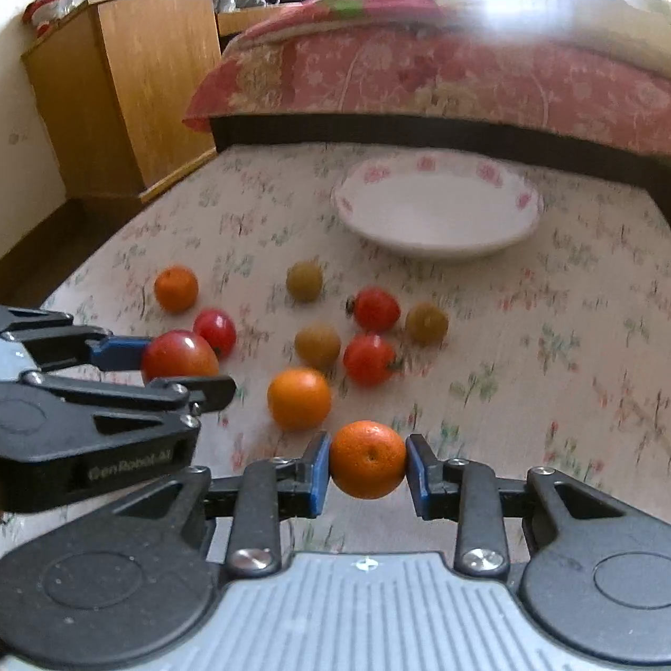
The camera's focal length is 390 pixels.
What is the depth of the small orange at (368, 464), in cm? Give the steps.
Physical size ≈ 2.8 cm
Opposite edges: (368, 420), (368, 499)
Size in the image = 499 - 420 = 79 px
Depth = focal length * physical size / size in the image = 390 * 2.8 / 79 = 13.8 cm
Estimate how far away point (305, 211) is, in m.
0.36
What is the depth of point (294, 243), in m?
0.33
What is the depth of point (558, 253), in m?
0.30
